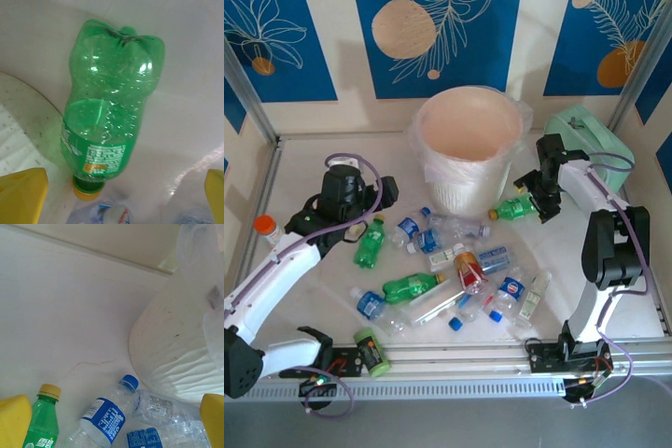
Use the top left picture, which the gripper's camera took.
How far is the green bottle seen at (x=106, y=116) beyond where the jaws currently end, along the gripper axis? 3.7 centimeters
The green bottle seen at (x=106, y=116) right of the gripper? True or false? False
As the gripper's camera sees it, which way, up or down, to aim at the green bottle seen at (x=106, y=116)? Up
